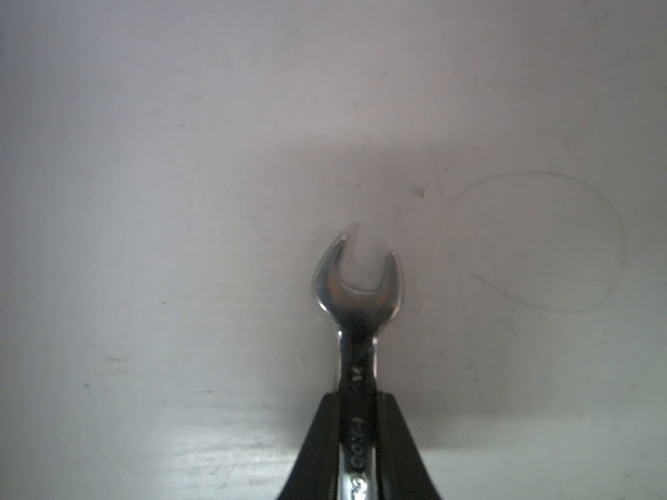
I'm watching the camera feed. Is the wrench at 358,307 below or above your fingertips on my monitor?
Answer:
above
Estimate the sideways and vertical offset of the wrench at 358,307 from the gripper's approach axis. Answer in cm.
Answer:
0.1 cm right / 3.2 cm up
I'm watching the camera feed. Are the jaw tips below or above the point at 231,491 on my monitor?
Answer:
above
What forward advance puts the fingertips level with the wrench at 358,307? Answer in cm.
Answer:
1.0 cm
